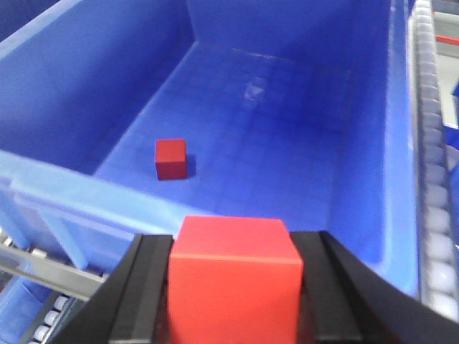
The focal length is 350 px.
The red cube at 171,150 less wide than 5 centimeters?
yes
Compute the depth of the red cube at 171,150 in camera coordinates. Reply in plain English.
The z-distance from the camera to the red cube at 171,150 is 42 centimeters.
